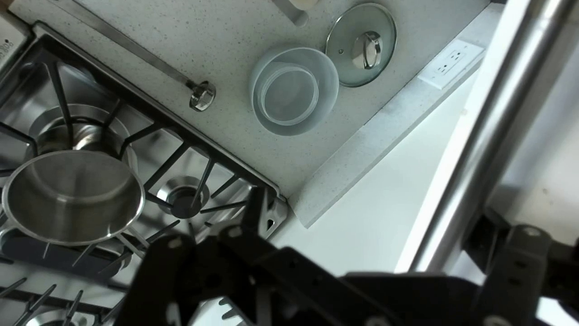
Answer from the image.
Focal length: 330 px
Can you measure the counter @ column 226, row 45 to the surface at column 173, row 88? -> approx. 11.8 centimetres
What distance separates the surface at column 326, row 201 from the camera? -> approx. 77.9 centimetres
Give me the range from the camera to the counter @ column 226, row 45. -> approx. 58.3 centimetres
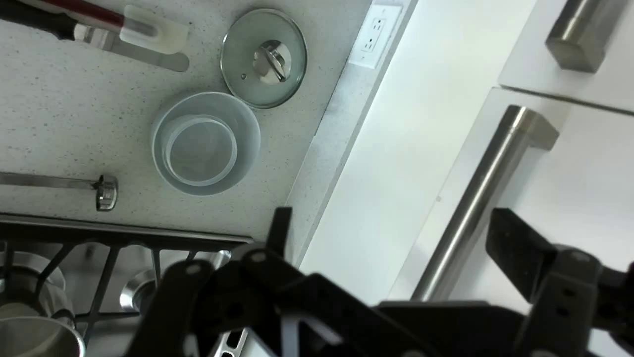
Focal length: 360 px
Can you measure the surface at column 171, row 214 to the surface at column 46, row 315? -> approx. 22.8 centimetres
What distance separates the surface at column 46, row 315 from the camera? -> approx. 49.6 centimetres
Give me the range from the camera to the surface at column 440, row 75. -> approx. 61.7 centimetres
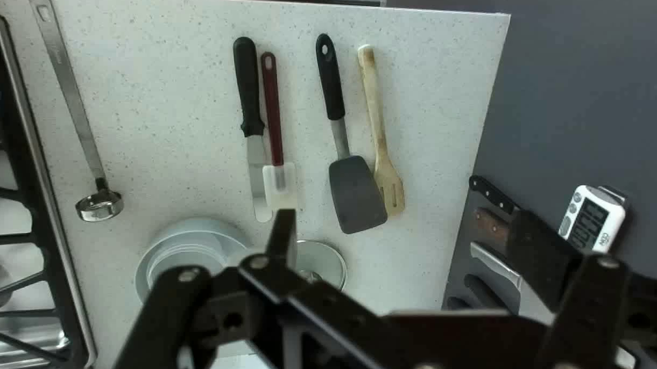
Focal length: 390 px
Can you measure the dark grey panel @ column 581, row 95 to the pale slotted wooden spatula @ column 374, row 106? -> approx. 25.6 centimetres
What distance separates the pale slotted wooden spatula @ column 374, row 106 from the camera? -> approx. 57.7 centimetres
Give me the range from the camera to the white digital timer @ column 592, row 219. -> approx. 44.7 centimetres
